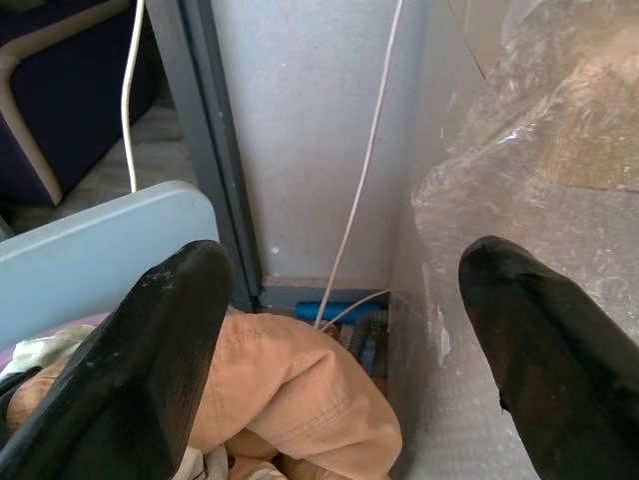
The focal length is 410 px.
I need the actual distance from the point at (368, 236) to the half-hidden tan garment near (290, 391), not the on-screen one. -> About 64.9 centimetres
Compute the depth of the half-hidden tan garment near (290, 391) in camera coordinates. -> About 24.5 centimetres
Please tell me the depth of the point at (365, 86) as seen from the camera. -> About 69.9 centimetres
How far does the point at (205, 157) lie from the point of view of this shot? -> About 76.2 centimetres
Range to the point at (561, 223)? -> About 16.0 centimetres
